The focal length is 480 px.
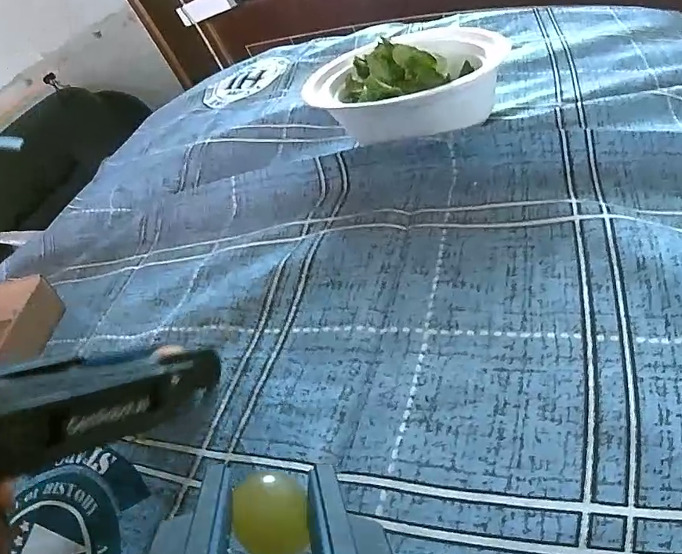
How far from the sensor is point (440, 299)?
0.215 metres

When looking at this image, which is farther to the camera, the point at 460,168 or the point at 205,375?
the point at 460,168

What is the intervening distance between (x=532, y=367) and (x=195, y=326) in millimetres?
177

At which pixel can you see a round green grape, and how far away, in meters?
(270, 519), 0.107 meters

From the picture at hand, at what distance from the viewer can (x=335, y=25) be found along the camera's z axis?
883mm

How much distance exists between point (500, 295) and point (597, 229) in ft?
0.209

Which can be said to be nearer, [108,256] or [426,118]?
[426,118]

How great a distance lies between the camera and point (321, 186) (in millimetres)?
319

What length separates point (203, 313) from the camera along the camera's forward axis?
0.866 feet

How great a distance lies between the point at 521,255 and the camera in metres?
0.219

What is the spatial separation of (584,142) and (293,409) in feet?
0.729

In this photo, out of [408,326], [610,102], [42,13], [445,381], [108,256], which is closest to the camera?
[445,381]

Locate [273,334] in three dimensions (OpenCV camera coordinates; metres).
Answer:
(-0.033, 0.028, 0.235)

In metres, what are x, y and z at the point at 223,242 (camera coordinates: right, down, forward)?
(-0.078, -0.024, 0.321)

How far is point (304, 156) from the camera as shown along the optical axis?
14.90 inches

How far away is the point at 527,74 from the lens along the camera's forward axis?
14.42 inches

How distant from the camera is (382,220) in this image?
0.895ft

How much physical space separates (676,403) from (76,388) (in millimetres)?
200
